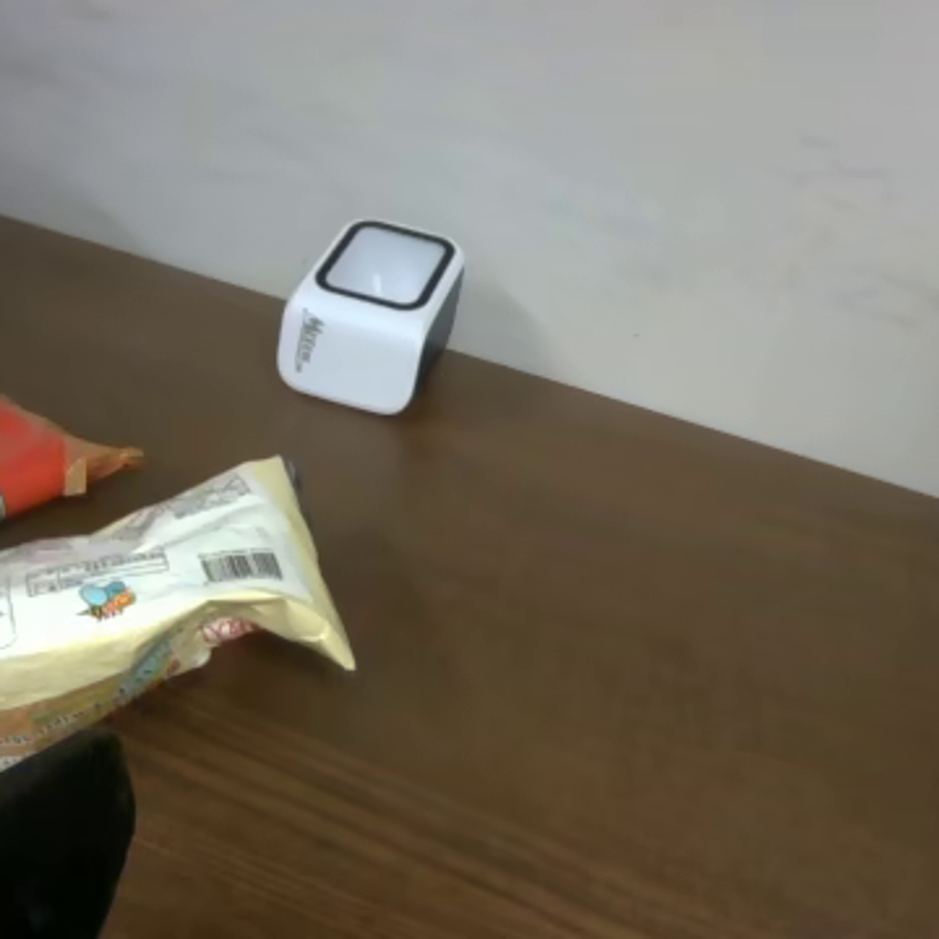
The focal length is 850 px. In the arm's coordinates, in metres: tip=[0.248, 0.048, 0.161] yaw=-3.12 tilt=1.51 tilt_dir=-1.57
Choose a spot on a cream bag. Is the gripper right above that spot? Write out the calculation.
Cream bag: at (1, 650)
Going straight down, the gripper lands: below the picture
Error right in the picture: about -0.140 m
Error up in the picture: about 0.129 m
Picture right, in the arm's axes = (cos(yaw), sin(yaw)) = (cos(-3.12), sin(-3.12)) = (-1.000, -0.022)
Picture up, in the arm's axes = (-sin(yaw), cos(yaw)) = (0.022, -1.000)
Move = error right * picture right + error up * picture up = -0.140 * (-1.000, -0.022) + 0.129 * (0.022, -1.000) = (0.143, -0.126) m
New position = tip + move = (0.248, 0.048) + (0.143, -0.126) = (0.391, -0.078) m
Distance to move = sqrt(0.143^2 + (-0.126)^2) = 0.191 m
Lined up (within 0.02 m)? 0.191 >= 0.02, so no
